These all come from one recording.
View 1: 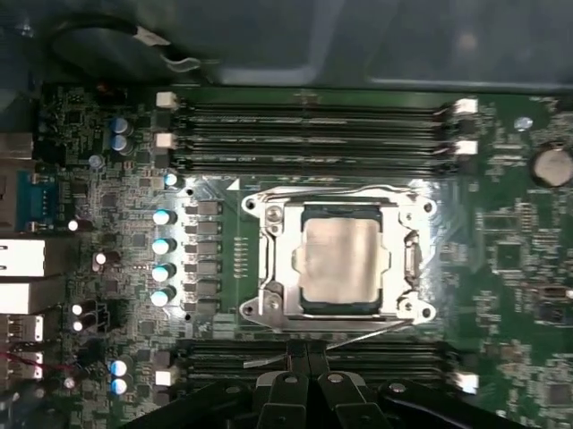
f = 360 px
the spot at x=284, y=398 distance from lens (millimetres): 101
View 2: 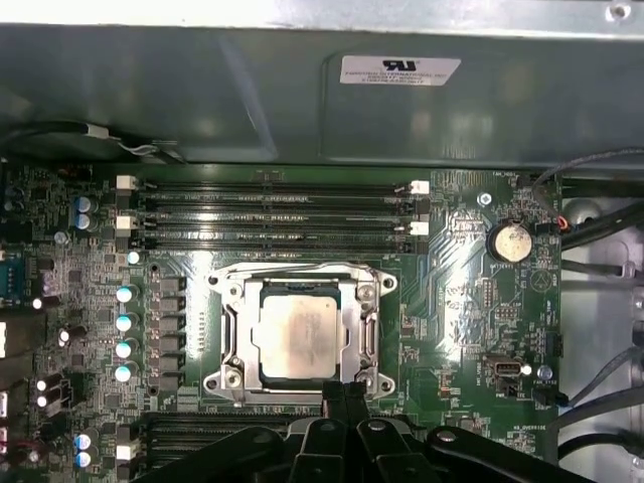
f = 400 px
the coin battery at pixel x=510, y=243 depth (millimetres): 211
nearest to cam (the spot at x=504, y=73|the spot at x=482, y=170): spot at x=504, y=73
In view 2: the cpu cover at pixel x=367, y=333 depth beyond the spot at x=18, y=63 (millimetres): 99
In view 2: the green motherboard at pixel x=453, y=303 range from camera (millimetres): 217
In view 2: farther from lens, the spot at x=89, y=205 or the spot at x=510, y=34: spot at x=89, y=205
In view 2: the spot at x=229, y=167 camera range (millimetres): 214
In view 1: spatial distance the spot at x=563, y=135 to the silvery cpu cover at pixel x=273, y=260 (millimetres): 171
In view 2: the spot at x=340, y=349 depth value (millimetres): 209
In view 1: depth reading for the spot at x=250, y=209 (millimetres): 187
